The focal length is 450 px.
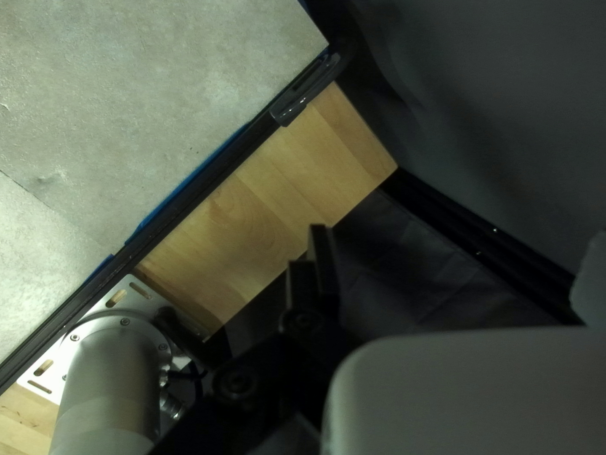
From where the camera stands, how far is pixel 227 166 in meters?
0.44

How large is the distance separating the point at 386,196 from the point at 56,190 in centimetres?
56.8

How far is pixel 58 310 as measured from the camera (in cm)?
46.4

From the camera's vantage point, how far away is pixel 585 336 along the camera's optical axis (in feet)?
0.28

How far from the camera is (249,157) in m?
0.47

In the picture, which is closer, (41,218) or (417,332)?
(41,218)

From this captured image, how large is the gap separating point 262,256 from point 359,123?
182 millimetres

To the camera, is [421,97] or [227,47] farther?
[421,97]

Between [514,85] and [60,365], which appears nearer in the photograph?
[514,85]

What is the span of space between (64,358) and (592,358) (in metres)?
0.53

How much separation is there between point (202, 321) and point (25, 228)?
0.22 metres

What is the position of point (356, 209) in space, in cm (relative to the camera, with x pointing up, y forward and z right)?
(3.4, 86.1, 10.0)

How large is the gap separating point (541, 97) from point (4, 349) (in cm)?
57.1

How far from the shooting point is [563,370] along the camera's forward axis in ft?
0.25

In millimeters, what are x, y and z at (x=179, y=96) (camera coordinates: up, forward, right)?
(124, 418, -117)

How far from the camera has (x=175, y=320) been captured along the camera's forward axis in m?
0.52

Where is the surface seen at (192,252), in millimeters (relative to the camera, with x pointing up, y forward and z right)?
(-27, 489, -123)

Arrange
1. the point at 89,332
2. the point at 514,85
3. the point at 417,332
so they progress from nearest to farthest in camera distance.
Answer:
1. the point at 514,85
2. the point at 89,332
3. the point at 417,332

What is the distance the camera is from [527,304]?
1.753ft

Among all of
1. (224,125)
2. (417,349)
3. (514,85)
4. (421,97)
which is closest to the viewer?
(417,349)

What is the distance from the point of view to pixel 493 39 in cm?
36.8

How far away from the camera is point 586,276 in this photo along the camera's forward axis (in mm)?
153

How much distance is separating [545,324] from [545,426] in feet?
1.65
